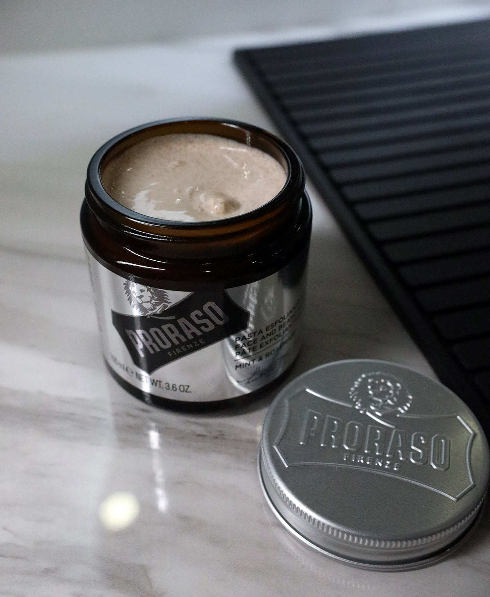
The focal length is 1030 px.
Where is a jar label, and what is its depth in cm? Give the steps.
Pixel: (200, 333)
Edge pixels: (101, 335), (298, 332)
Size in the image = √((298 − 101)² + (335 − 332)²) = 197 px
Actual size ≈ 5.7 cm
Depth = focal length × actual size ÷ size in the image = 1030 × 5.7 ÷ 197 = 29.8 cm
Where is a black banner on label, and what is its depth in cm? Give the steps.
Pixel: (180, 329)
Edge pixels: (124, 344), (246, 311)
Size in the image = √((246 − 124)² + (344 − 311)²) = 126 px
Actual size ≈ 3.6 cm
Depth = focal length × actual size ÷ size in the image = 1030 × 3.6 ÷ 126 = 29.4 cm
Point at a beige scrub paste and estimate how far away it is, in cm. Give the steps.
Pixel: (193, 178)
Edge pixels: (102, 178), (285, 178)
Size in the image = 285 − 102 = 183 px
Actual size ≈ 5.5 cm
Depth = focal length × actual size ÷ size in the image = 1030 × 5.5 ÷ 183 = 31.0 cm
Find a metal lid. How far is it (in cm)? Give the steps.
Pixel: (373, 463)
Edge pixels: (264, 422), (481, 504)
Size in the image = √((481 − 264)² + (504 − 422)²) = 232 px
Actual size ≈ 6.4 cm
Depth = focal length × actual size ÷ size in the image = 1030 × 6.4 ÷ 232 = 28.4 cm
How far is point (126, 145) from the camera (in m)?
0.309
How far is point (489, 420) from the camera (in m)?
0.306
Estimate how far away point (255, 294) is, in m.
0.285
